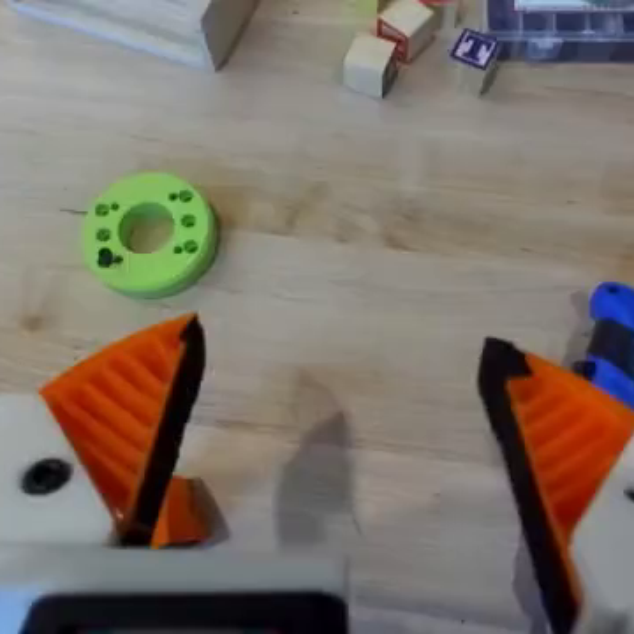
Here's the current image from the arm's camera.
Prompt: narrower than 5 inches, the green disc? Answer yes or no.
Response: Yes.

